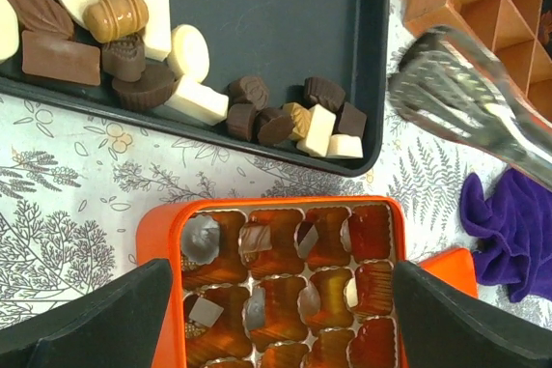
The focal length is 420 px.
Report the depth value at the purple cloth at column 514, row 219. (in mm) Estimated at 495 mm.
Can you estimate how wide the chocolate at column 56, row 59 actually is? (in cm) Just about 2.1 cm.
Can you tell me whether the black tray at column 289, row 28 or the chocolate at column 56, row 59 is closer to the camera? The chocolate is closer.
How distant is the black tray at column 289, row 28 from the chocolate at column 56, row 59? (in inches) Close to 7.0 in.
